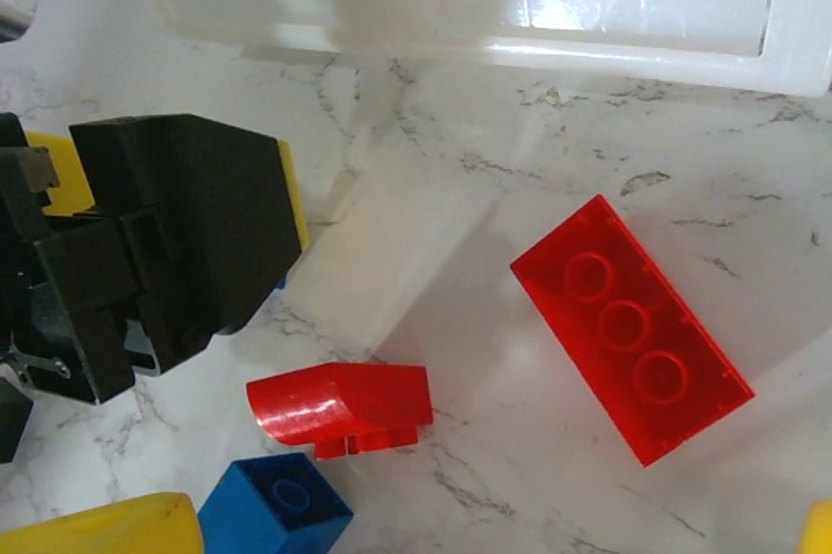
To fit around the red three-stud brick @ (630, 326), the fingers should spread 3 cm.
In real life, the red three-stud brick @ (630, 326) is about 6 cm long.
Seen from the camera, the blue brick @ (270, 528) lies at a depth of 18 cm.
The depth of the red three-stud brick @ (630, 326) is 16 cm.
